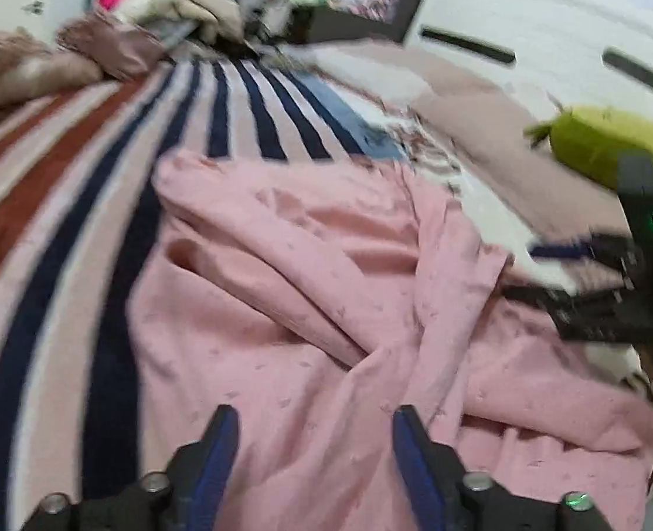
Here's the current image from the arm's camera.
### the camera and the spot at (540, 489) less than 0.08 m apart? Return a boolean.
false

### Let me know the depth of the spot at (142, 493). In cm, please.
6.1 cm

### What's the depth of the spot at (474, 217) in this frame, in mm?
432 mm

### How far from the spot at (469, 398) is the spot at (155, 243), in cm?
24.6 cm

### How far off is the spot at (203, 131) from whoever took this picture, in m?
0.498 m

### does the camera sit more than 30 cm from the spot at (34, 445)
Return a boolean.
false

